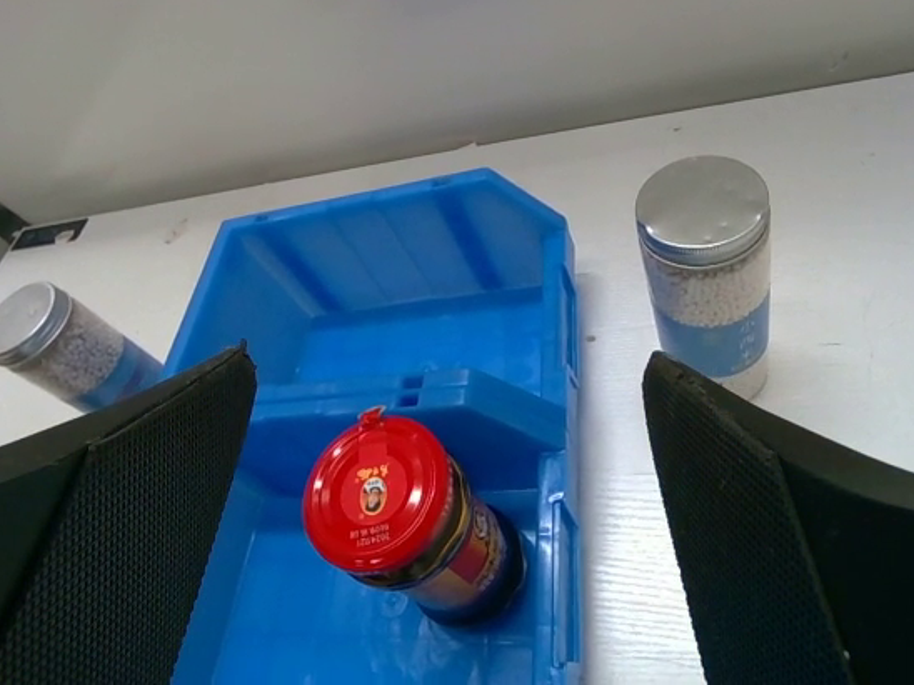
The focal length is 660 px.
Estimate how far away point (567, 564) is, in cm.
31.9
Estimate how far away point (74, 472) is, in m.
0.084
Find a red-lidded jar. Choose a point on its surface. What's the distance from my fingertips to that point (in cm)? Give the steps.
Where the fingertips would meet: at (446, 367), depth: about 14.9 cm
Red-lidded jar: at (394, 514), depth: about 25.8 cm
Ahead = object depth - fingertip depth = 25.8 - 14.9 = 10.9 cm
Right of the fingertips: about -2.5 cm
Down from the fingertips: about 7.0 cm
Distance = sqrt(ahead^2 + right^2 + down^2) = sqrt(10.9^2 + (-2.5)^2 + 7.0^2) = 13.2 cm
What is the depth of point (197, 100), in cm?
62.7
